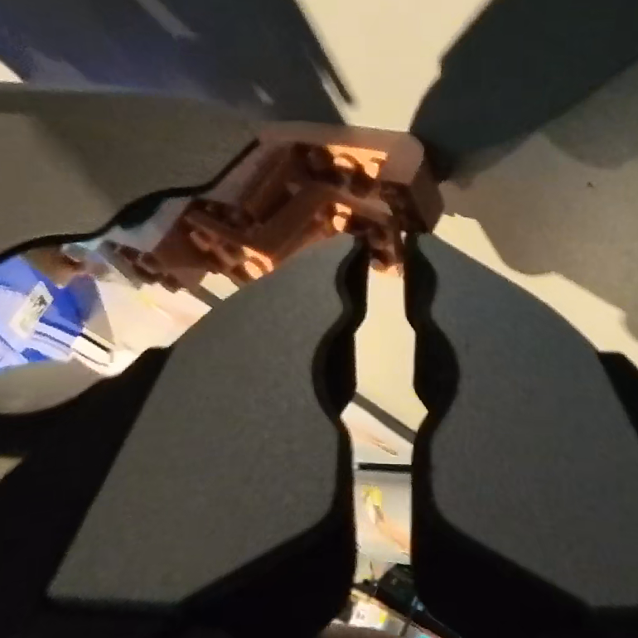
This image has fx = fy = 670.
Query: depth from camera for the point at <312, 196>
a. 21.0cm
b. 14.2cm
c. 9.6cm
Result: b
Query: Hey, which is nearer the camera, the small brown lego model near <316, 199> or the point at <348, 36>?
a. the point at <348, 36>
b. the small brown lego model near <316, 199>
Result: a
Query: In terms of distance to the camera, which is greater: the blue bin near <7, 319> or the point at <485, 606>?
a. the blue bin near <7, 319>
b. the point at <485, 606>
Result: a
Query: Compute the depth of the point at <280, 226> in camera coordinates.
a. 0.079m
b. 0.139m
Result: b
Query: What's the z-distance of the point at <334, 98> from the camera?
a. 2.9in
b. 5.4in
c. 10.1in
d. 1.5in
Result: b
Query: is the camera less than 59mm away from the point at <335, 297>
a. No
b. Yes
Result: a
